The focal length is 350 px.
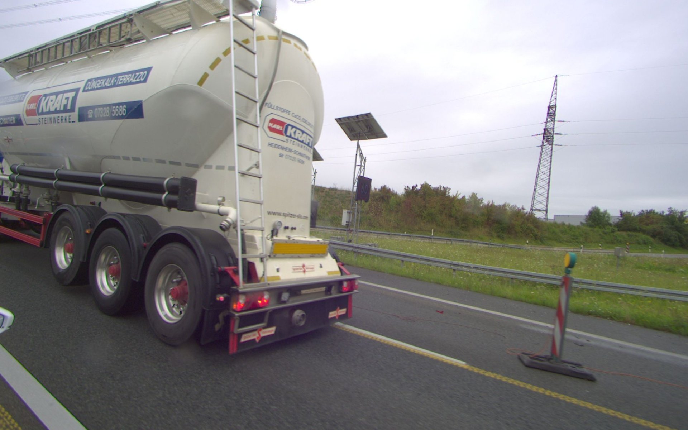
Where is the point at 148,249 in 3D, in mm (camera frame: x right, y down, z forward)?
(-2233, 271, 3999)

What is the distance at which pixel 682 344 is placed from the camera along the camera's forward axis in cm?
704

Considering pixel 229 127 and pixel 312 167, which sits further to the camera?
pixel 312 167

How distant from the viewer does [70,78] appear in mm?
5295

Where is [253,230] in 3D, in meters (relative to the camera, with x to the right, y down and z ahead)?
(-0.85, 0.05, 3.24)

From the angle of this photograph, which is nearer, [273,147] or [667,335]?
[273,147]

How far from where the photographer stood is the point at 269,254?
307 cm

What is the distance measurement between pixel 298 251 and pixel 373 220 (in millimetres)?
40733

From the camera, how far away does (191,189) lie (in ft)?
12.3

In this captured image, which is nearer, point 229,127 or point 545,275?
point 229,127

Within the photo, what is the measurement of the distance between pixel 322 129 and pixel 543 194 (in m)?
82.9

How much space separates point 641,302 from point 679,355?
4.98 meters

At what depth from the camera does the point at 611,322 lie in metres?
8.44

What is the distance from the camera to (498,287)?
1134cm

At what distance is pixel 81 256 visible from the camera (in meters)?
4.80

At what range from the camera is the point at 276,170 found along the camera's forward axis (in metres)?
3.67

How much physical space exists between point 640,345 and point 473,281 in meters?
5.30

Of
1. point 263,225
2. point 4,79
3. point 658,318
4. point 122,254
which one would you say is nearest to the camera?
point 263,225

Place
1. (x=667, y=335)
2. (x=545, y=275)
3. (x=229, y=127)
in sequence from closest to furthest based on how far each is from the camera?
1. (x=229, y=127)
2. (x=667, y=335)
3. (x=545, y=275)

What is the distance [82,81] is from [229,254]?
3720mm

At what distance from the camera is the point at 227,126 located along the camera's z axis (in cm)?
389

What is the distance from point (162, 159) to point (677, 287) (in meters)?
17.3

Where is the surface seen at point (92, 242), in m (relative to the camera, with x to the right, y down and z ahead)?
(-3.26, 0.22, 4.56)
